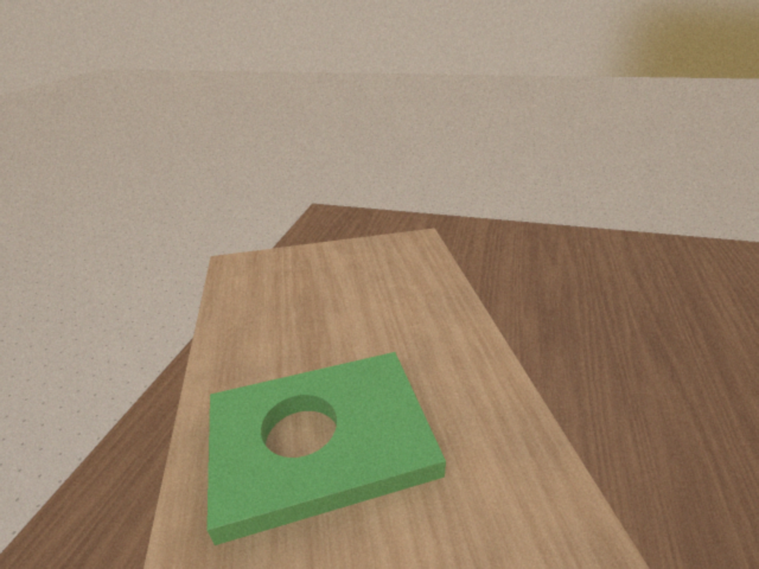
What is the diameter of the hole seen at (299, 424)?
51 millimeters
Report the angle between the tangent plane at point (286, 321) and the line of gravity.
90 degrees
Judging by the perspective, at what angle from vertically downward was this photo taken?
55 degrees
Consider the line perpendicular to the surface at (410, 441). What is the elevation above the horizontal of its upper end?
90 degrees
